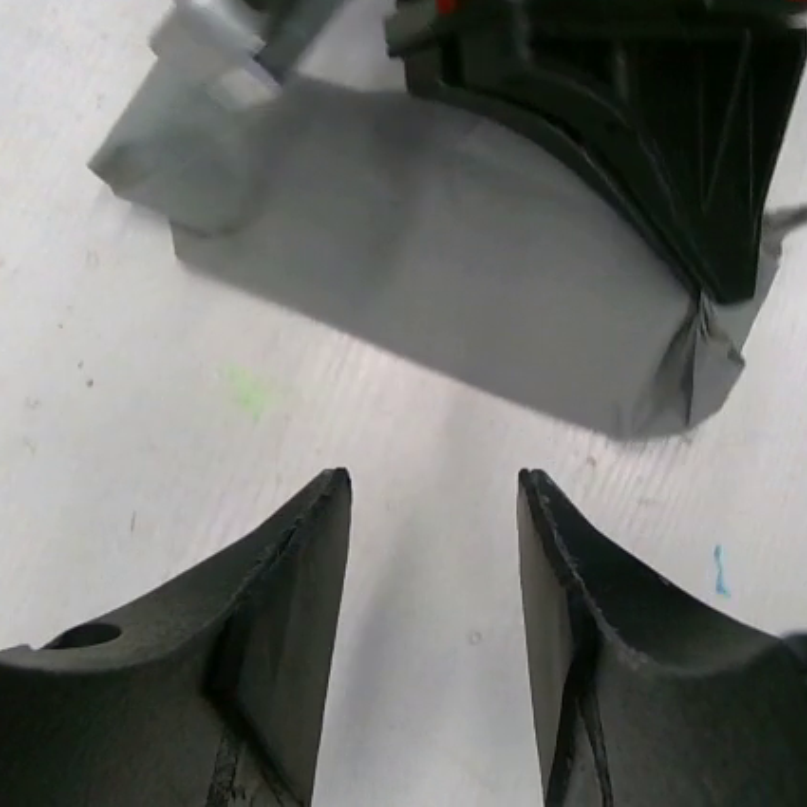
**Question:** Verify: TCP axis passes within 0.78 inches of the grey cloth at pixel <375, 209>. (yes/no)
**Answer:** No.

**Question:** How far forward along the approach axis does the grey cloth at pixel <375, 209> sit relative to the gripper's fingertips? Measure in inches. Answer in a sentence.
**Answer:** The remaining forward travel before the fingers are even with the grey cloth at pixel <375, 209> is 4.6 inches.

